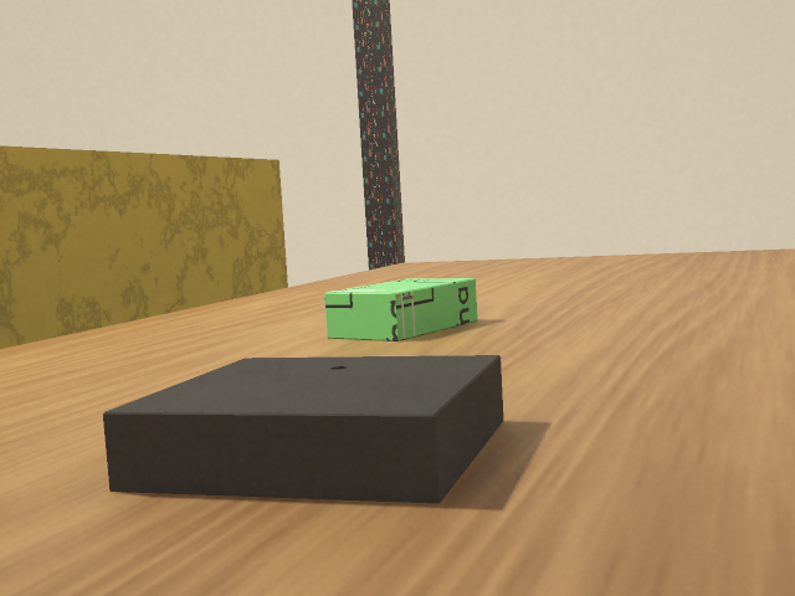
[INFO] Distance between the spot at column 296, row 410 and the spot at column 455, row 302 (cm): 33
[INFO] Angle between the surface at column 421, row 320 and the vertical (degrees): 0
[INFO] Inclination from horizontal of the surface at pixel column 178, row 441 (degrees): 90
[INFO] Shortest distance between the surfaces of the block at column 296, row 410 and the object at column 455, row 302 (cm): 19
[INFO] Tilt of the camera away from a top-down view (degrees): 84
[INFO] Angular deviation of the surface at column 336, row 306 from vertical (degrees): 0
